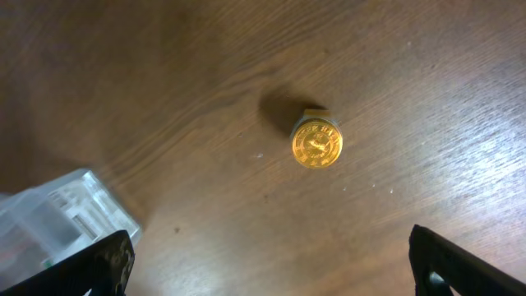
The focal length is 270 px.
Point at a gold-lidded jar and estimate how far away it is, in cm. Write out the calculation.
Pixel: (316, 134)
Edges: (292, 138), (342, 138)
Size in the image = 342 - 292 = 50 px
Real size ≈ 3.8 cm
Depth = focal length · real size / size in the image = 270 · 3.8 / 50 = 20.5 cm
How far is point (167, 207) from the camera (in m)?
0.325
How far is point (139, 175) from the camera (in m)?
0.317
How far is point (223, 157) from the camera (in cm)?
28.8
